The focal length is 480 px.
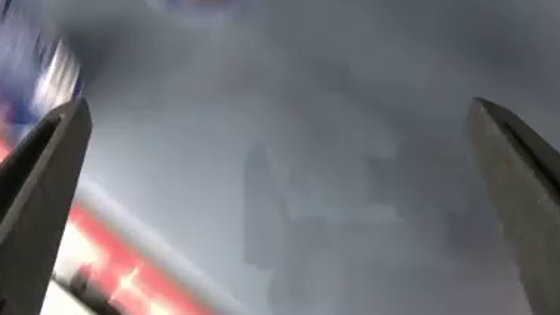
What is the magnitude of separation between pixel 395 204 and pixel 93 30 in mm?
199

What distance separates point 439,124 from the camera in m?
0.28

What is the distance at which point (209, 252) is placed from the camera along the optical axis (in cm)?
24.9

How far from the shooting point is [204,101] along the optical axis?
27.0 cm

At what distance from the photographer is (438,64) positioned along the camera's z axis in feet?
0.96

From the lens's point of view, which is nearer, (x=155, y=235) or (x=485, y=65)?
(x=155, y=235)

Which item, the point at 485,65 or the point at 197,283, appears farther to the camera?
the point at 485,65

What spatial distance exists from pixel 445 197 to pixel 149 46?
0.19m

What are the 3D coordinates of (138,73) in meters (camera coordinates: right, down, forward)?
(-0.082, -0.048, 0.270)

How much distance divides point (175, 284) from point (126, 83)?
0.375ft

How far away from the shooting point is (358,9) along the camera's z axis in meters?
0.30

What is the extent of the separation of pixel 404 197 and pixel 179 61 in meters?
0.15

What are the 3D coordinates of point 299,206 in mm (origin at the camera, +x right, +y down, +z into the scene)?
(9, 26, 261)

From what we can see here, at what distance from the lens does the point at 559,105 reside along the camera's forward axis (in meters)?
0.29

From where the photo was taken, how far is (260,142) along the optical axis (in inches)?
10.52

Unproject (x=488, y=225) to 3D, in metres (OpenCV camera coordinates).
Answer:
(0.110, 0.036, 0.271)

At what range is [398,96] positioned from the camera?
0.28m

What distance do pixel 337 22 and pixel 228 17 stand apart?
66 mm

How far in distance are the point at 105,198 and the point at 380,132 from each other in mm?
155

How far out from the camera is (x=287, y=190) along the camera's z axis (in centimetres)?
26.2
